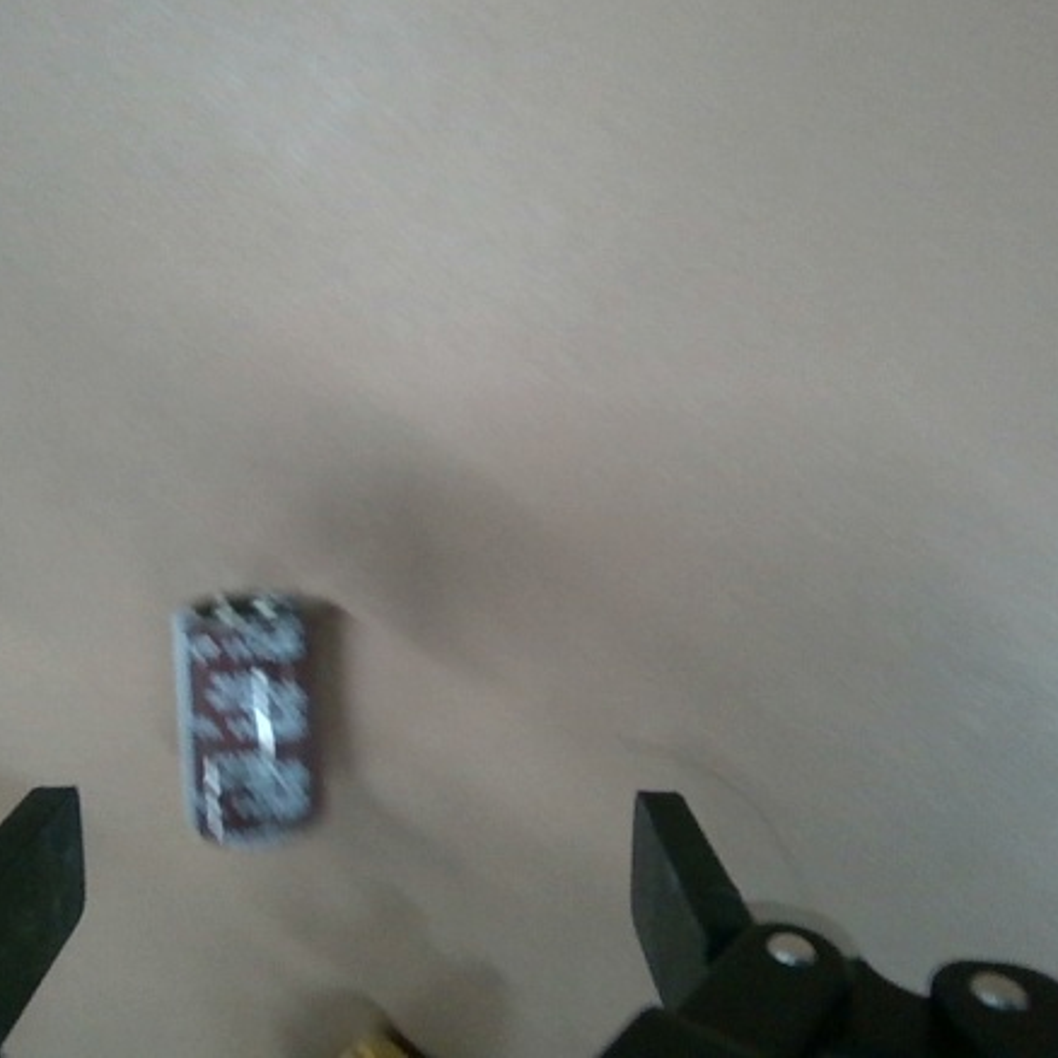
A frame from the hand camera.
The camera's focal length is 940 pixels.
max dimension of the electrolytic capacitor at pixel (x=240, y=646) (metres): 0.051
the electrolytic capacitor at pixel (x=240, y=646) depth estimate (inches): 7.3
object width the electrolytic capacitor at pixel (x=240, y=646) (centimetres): 2.8
